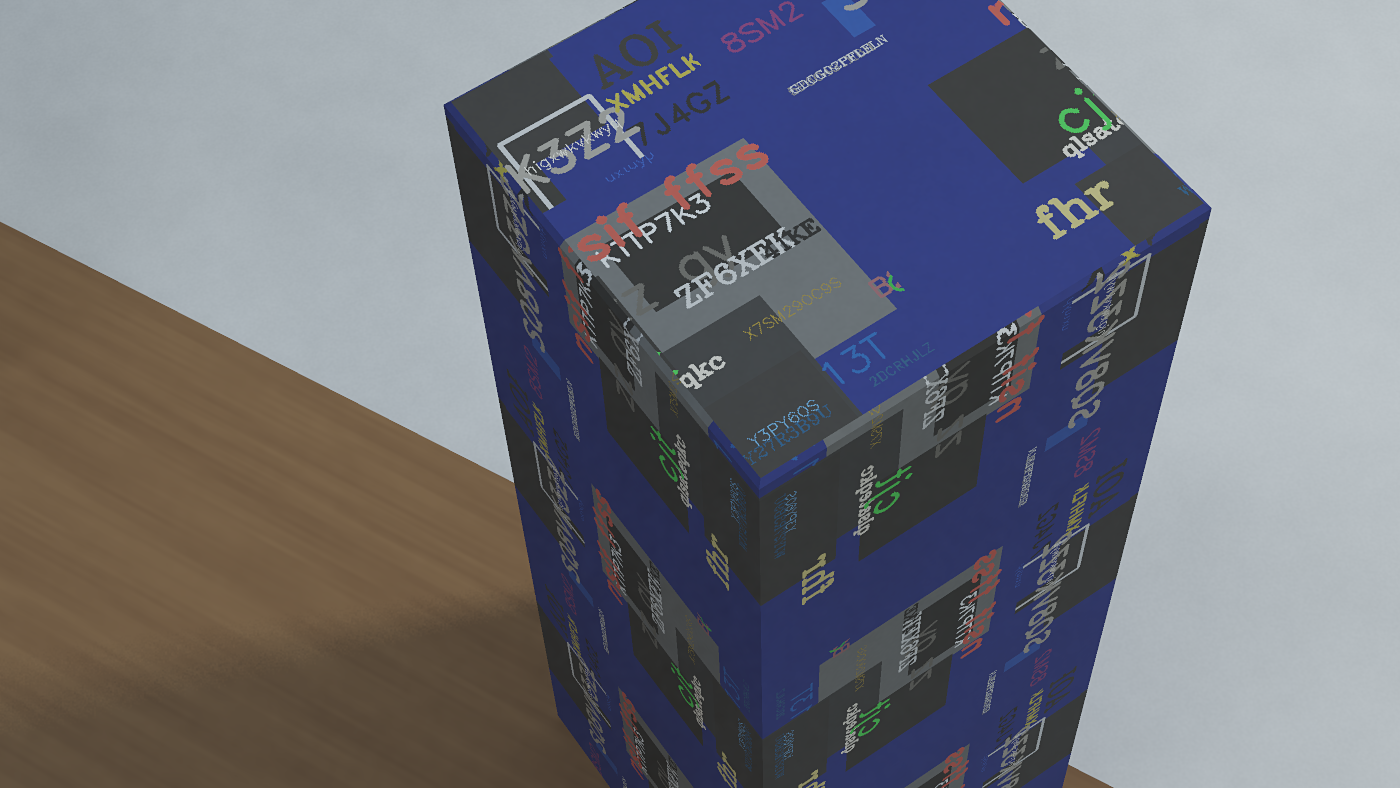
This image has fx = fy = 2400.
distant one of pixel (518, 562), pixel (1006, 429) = Pixel (518, 562)
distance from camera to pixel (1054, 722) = 42.9 centimeters
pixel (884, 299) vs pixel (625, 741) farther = Pixel (625, 741)
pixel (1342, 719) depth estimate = 47.8 centimeters
